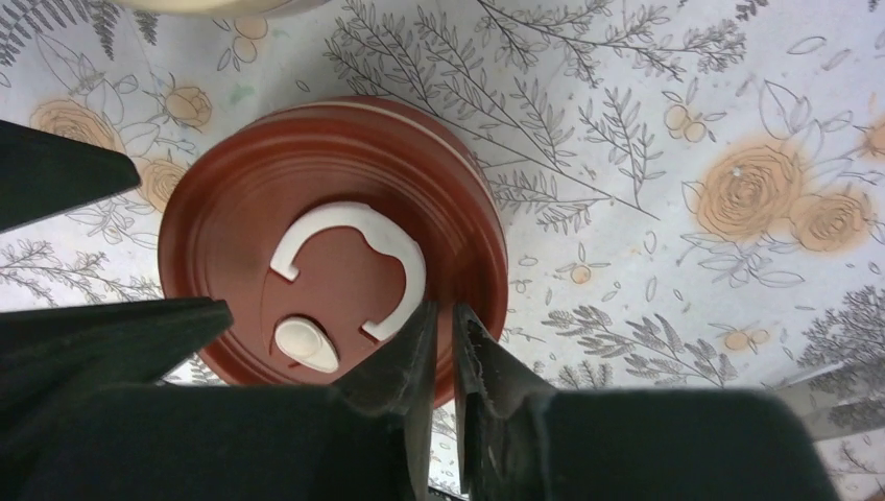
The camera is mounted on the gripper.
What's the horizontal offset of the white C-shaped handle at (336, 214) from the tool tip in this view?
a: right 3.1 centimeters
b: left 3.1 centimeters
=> b
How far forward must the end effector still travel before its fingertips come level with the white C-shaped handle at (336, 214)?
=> 1.2 centimeters
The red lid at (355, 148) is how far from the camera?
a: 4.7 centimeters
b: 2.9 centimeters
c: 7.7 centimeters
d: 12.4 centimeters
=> d
